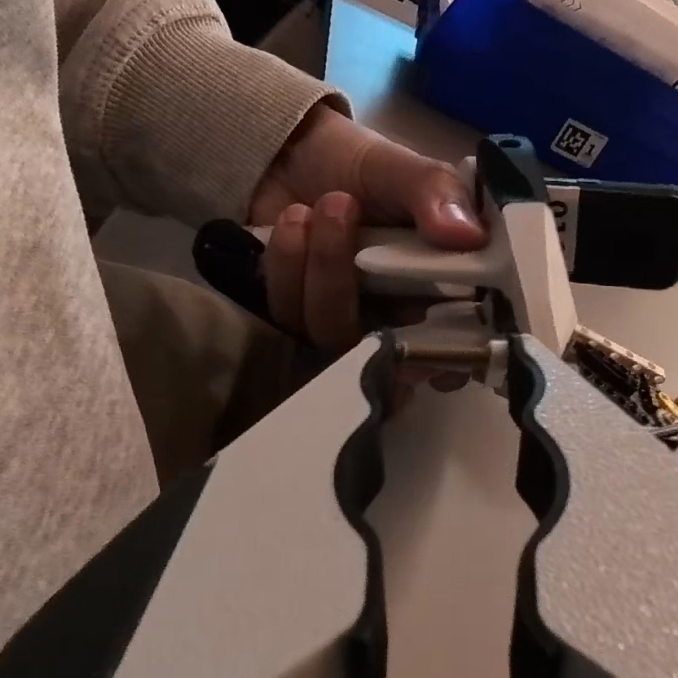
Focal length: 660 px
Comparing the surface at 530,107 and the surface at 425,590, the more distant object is the surface at 530,107.
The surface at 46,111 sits 22 centimetres from the camera.
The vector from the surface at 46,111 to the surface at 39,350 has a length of 8 centimetres.
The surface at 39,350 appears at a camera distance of 17 centimetres.
